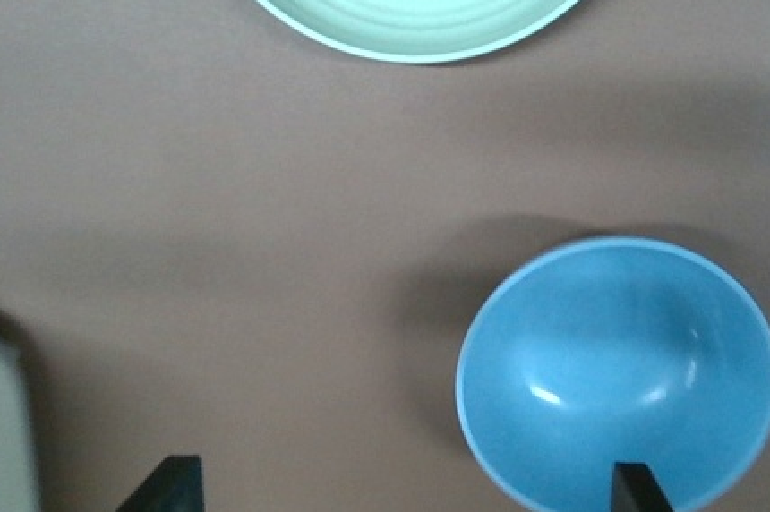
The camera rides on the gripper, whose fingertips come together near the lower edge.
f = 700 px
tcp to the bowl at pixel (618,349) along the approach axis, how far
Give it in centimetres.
17.6 centimetres
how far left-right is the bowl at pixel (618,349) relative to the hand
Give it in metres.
Right 0.092 metres
